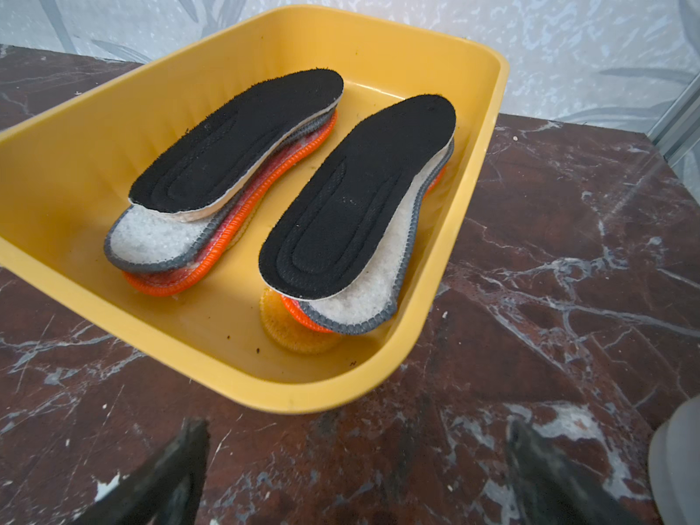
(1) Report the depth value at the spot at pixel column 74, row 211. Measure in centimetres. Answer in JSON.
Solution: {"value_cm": 20}
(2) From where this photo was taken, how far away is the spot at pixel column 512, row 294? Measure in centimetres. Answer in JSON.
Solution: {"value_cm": 21}
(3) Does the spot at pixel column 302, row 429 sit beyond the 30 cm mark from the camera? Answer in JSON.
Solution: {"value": false}
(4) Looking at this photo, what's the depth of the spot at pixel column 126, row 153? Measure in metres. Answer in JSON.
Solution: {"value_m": 0.22}
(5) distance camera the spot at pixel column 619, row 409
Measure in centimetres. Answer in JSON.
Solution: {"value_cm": 17}
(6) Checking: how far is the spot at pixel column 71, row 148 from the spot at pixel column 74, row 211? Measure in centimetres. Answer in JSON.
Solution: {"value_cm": 4}
